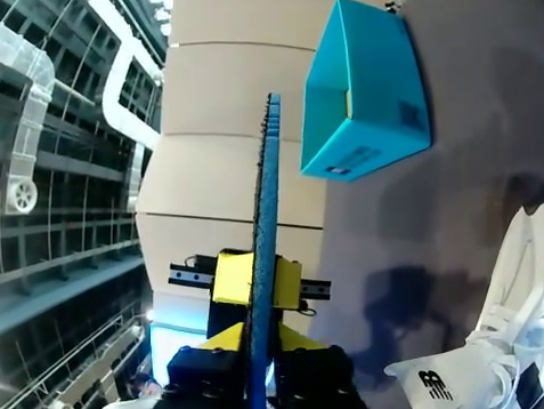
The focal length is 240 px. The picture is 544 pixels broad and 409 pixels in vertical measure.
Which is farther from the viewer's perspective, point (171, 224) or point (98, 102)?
point (98, 102)

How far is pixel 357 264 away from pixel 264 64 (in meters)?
1.74

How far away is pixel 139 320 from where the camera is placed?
23.310 feet

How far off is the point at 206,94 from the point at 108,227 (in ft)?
22.15

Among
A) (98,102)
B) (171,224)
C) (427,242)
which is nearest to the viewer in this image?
(427,242)

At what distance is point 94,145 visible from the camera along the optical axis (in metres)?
5.15

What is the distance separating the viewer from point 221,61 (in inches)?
65.19

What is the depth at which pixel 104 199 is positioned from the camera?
6.01 meters

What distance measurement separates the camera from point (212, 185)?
1672mm

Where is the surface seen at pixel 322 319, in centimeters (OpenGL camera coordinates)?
(17.3, -37.9, -72.7)

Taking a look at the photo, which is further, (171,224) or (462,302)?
(171,224)

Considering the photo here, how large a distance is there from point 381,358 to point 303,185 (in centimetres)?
145.6

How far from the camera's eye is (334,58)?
52.5 centimetres

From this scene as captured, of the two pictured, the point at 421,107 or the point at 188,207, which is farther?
the point at 188,207

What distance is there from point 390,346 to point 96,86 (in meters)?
7.31

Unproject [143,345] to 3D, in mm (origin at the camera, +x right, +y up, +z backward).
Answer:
(-4772, -5060, -6781)

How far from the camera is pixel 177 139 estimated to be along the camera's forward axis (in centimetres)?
181.5

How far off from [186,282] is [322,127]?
610 mm

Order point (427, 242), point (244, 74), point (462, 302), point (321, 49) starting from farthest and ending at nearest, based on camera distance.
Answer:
point (244, 74), point (321, 49), point (427, 242), point (462, 302)

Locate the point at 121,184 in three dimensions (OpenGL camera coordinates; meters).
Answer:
(-4.837, 0.794, -6.683)

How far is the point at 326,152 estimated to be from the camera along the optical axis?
437 mm

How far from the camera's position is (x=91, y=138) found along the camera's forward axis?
498.6 centimetres

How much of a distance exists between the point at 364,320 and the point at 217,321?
387mm
